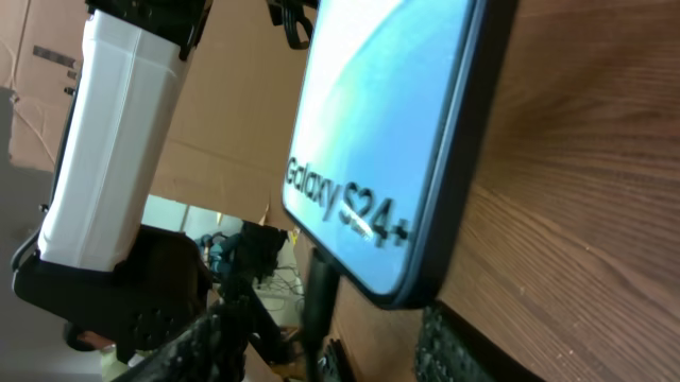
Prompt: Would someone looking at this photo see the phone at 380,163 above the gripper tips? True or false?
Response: True

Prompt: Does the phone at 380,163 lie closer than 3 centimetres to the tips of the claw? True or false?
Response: False

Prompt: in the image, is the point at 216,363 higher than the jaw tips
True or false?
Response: False

